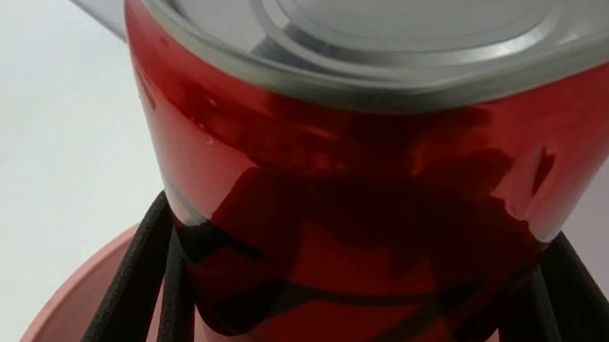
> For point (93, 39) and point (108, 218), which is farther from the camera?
point (93, 39)
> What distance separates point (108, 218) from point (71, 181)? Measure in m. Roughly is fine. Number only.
0.03
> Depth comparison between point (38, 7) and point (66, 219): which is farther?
point (38, 7)
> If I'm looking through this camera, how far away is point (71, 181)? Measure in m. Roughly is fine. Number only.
0.29
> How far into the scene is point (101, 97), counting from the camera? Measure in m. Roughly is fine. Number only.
0.33
